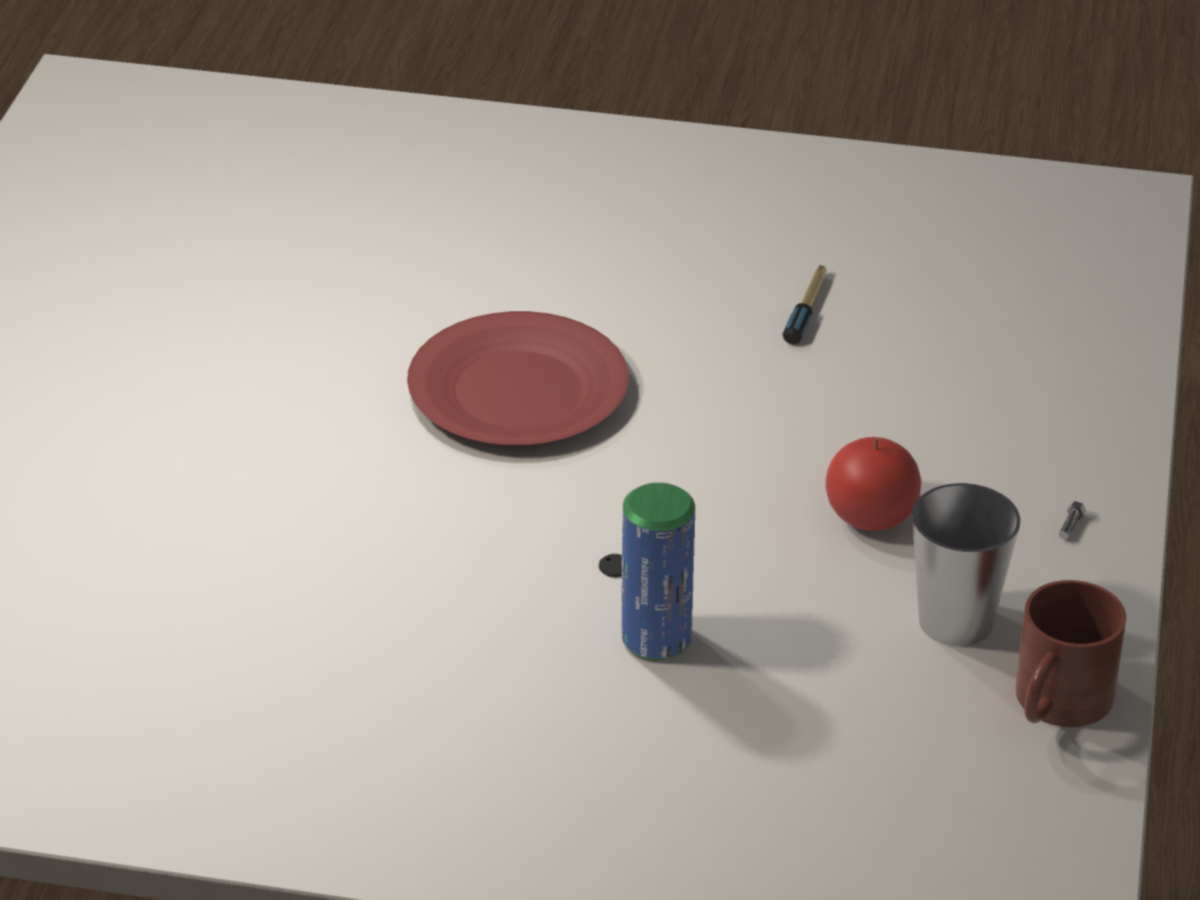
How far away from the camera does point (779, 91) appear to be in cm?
437.6

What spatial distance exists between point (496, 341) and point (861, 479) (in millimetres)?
383

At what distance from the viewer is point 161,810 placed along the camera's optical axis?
2141 mm

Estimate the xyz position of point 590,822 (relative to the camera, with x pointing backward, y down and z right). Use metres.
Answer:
(-2.133, 0.262, -0.007)

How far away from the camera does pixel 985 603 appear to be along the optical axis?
7.382 feet

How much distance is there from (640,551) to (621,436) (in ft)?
0.951

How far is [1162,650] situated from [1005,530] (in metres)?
1.241

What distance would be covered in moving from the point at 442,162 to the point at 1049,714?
2.893 feet

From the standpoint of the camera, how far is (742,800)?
215.0cm

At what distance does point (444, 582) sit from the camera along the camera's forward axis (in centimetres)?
233.4

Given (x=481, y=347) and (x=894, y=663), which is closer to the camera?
(x=894, y=663)

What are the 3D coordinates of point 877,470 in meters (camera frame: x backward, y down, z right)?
(-2.340, 0.016, 0.214)

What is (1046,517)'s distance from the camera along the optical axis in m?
2.397

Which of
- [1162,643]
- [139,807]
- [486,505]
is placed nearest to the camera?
[139,807]

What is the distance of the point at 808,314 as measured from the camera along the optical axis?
258.7cm

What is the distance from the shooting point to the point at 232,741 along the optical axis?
2.196 meters

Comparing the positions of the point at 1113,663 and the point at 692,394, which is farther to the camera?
the point at 692,394
